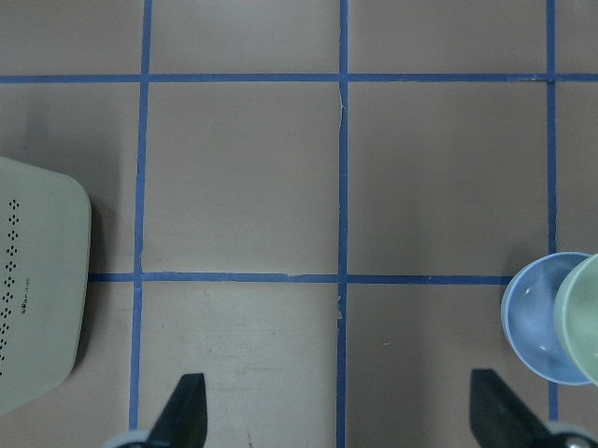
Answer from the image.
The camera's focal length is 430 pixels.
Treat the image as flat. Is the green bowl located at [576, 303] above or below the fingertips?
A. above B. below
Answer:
A
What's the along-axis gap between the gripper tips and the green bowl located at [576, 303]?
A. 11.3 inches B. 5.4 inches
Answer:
A
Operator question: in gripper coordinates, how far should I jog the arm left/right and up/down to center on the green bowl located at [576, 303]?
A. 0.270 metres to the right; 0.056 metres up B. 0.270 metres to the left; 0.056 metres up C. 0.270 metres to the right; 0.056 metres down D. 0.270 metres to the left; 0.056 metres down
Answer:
C
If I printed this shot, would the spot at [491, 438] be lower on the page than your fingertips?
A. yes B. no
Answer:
A
